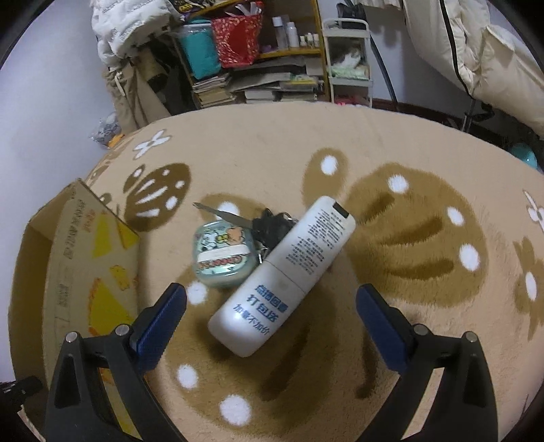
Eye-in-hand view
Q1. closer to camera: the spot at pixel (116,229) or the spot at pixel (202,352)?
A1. The spot at pixel (202,352) is nearer the lens.

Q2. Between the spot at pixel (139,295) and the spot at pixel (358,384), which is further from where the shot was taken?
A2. Probably the spot at pixel (139,295).

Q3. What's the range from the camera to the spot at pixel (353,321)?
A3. Looks like 5.1 in.

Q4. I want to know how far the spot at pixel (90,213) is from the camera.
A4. Its depth is about 5.2 in.

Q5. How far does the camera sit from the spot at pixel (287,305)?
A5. Its depth is about 5.1 in.

